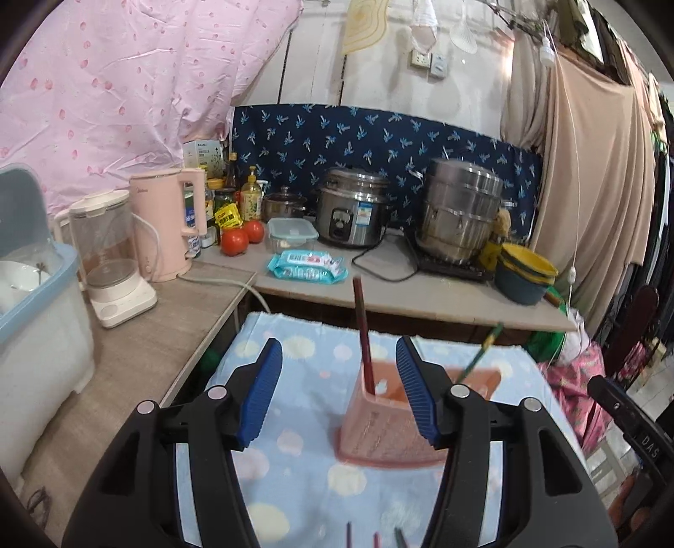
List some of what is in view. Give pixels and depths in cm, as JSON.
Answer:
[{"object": "pink holder", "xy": [392, 422], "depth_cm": 22.7}, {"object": "blue cloth", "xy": [295, 464], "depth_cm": 25.7}, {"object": "red chopstick", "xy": [363, 333], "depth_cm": 25.2}]

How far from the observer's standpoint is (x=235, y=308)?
0.520 m

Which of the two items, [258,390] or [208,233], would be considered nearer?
[258,390]

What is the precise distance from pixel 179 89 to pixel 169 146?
0.209m

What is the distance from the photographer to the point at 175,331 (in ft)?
1.230

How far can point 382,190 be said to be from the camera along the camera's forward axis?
2.774 feet

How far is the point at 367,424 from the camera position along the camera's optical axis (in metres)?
0.234

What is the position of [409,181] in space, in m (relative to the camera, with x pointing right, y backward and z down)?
(0.306, -1.033, -0.394)

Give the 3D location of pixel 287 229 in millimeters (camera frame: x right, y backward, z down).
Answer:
(-157, -786, -135)

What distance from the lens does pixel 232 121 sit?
0.957 meters

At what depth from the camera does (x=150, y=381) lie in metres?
0.273

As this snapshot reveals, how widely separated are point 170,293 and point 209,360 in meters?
0.174

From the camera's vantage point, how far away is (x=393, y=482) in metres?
0.248

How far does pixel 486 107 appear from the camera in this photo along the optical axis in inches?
36.26

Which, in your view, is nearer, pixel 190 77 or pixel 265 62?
pixel 190 77

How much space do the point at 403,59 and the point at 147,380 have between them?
1408 mm

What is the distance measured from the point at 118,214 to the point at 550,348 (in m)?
1.352

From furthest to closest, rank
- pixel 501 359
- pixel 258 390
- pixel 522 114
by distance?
pixel 522 114 > pixel 501 359 > pixel 258 390
